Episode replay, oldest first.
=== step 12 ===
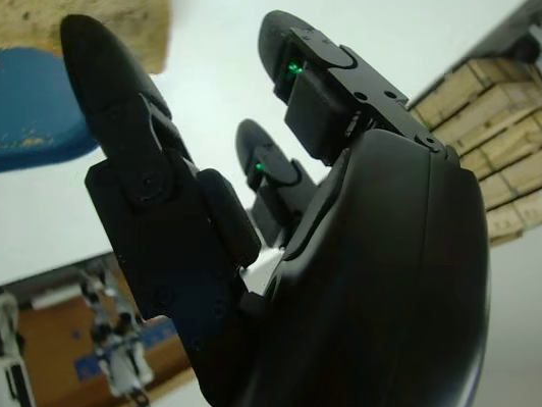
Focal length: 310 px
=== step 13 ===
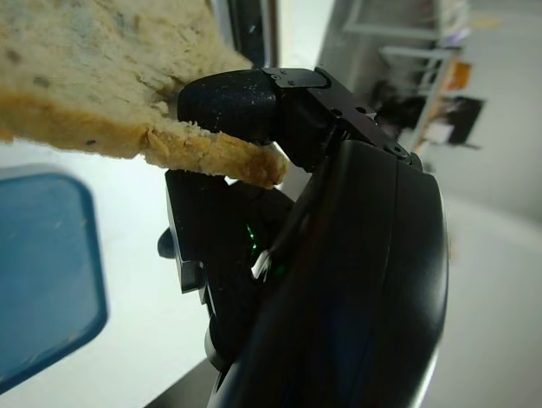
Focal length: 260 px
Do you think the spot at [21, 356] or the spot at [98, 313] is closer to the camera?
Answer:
It's the spot at [21, 356].
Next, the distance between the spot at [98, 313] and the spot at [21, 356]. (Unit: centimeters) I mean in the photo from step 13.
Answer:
Somewhere around 8.6 centimeters.
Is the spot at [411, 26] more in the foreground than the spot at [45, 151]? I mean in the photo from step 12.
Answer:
No
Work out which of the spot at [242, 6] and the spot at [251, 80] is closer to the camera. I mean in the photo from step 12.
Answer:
The spot at [242, 6] is closest.
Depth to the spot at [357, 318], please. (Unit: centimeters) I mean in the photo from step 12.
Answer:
5.6 centimeters, roughly.
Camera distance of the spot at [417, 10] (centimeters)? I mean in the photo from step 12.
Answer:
That's 26.9 centimeters.
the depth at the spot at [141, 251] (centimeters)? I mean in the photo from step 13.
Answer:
Around 36.7 centimeters.
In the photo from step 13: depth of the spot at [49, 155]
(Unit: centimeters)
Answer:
About 23.2 centimeters.
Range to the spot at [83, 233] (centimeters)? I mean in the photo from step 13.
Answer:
Roughly 28.5 centimeters from the viewpoint.
